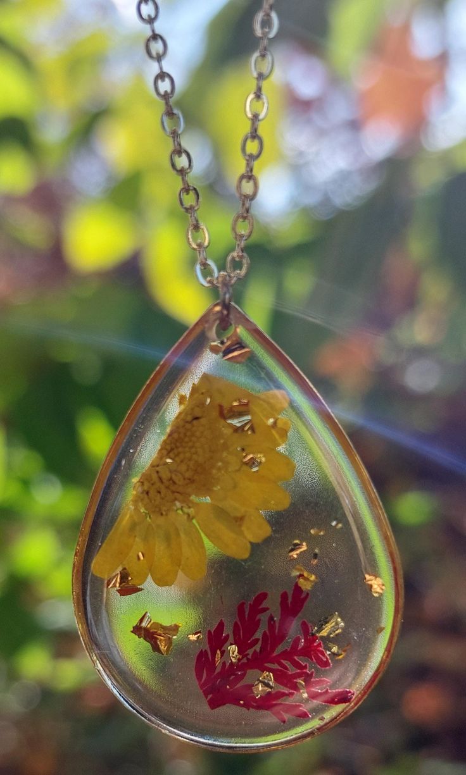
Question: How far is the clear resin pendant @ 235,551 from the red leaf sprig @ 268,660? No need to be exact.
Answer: 0.01 m.

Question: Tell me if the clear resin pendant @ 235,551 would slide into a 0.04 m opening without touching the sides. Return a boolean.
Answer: True

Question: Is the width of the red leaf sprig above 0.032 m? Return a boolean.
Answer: False

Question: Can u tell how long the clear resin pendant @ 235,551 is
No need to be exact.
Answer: 0.04 m.

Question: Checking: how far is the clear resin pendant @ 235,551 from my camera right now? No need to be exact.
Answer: 0.09 m.

